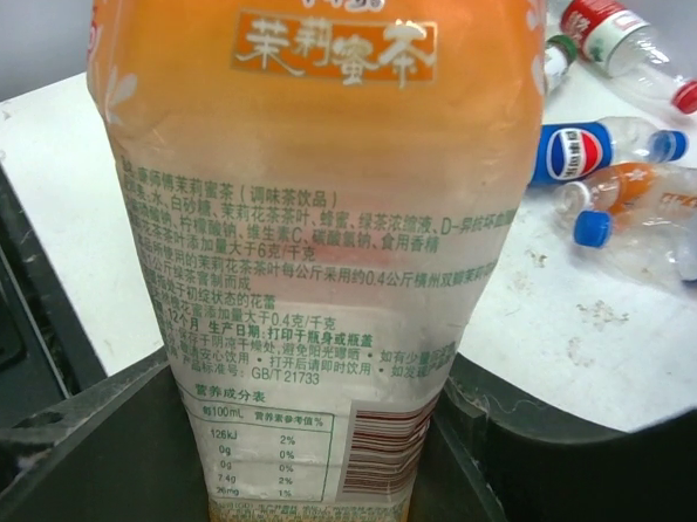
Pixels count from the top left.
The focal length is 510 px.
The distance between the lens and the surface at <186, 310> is 3.0 inches.
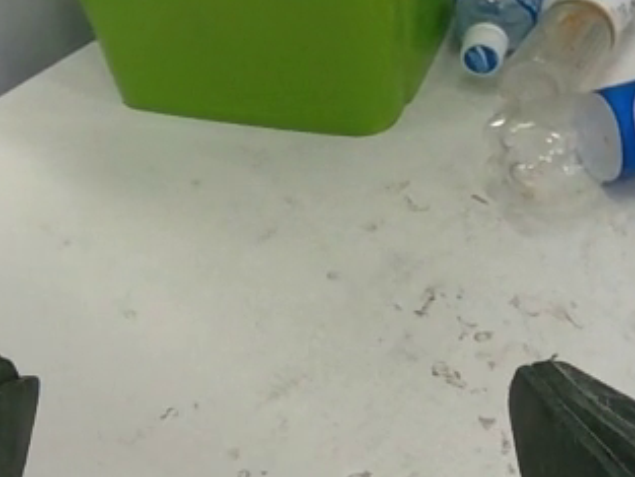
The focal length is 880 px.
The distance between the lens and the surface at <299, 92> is 24.2 inches.
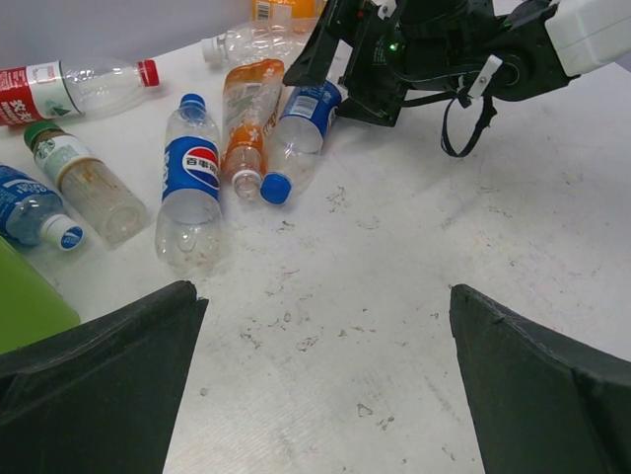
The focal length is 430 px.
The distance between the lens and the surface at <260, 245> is 18.1 inches.
